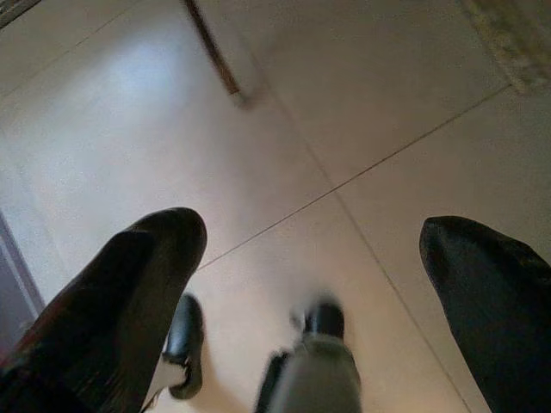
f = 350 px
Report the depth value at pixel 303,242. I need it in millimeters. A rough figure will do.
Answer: Roughly 666 millimeters from the viewpoint.
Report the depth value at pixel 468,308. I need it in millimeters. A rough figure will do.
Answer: Roughly 79 millimeters from the viewpoint.
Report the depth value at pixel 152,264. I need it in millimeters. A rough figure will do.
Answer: Roughly 70 millimeters from the viewpoint.
